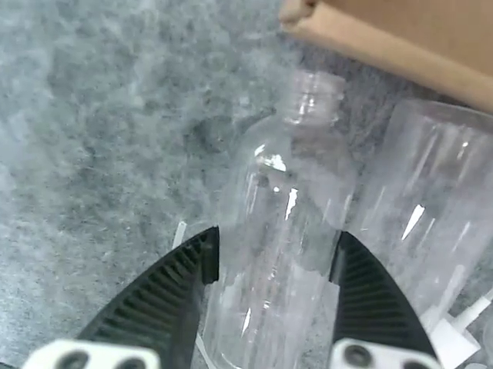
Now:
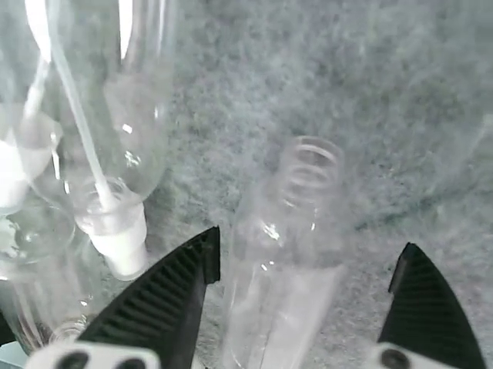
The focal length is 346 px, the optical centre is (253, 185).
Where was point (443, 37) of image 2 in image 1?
out of view
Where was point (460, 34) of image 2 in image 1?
out of view
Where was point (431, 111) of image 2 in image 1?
out of view
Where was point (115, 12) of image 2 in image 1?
out of view
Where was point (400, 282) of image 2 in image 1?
on the gripper
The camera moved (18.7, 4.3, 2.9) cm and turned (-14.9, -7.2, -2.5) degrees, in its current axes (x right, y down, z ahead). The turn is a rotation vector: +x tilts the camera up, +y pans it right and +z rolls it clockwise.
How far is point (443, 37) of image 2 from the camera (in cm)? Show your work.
In image 1: out of view, so can't triangulate
Estimated depth ≈ 9.5 cm
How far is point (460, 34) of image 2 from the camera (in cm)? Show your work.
In image 1: out of view, so can't triangulate
Estimated depth ≈ 9.4 cm
